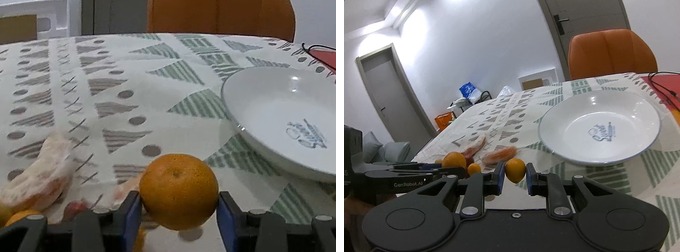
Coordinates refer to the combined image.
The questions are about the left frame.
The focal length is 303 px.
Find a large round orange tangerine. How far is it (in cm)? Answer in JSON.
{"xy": [179, 192], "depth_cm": 13.9}
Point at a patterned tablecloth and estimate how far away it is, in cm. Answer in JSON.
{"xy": [85, 82], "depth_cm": 35.0}
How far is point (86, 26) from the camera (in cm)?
158.8
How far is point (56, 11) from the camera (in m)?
1.46
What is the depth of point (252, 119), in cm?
32.9
